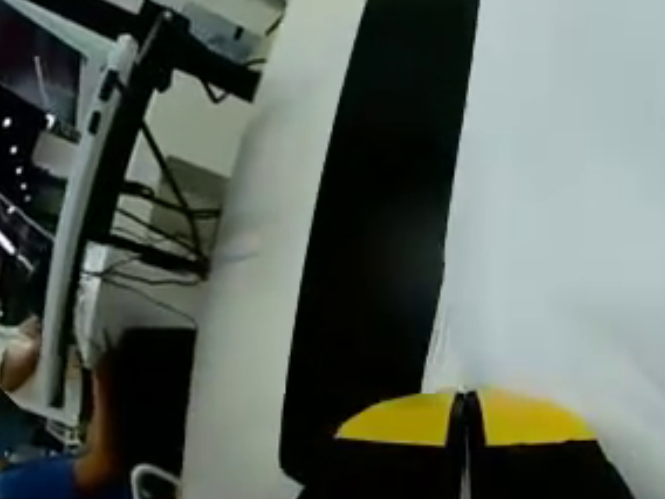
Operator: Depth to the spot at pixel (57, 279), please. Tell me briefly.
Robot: Close to 30.9 cm.
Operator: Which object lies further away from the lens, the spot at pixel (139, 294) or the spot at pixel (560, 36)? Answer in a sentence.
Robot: The spot at pixel (139, 294) is the more distant one.
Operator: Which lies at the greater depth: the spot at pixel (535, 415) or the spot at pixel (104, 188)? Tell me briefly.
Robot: Probably the spot at pixel (104, 188).
